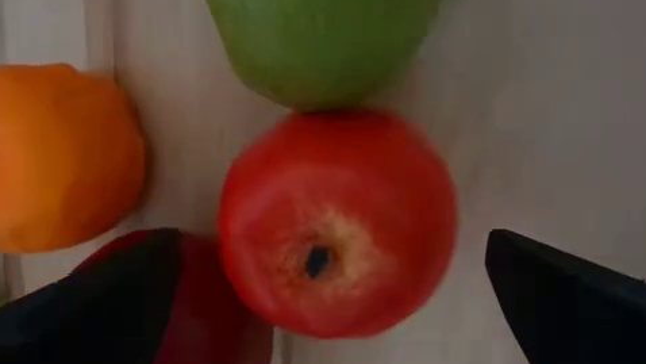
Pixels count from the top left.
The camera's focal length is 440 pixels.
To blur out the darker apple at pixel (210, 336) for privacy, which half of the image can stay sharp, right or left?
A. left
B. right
B

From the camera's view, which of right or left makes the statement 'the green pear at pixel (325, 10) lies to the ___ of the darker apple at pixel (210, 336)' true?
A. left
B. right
B

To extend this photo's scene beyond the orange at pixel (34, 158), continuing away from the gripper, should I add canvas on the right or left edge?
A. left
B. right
A

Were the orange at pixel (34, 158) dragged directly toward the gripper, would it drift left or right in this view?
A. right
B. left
A

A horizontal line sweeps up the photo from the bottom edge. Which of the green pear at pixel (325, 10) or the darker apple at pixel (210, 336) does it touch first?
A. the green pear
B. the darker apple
B

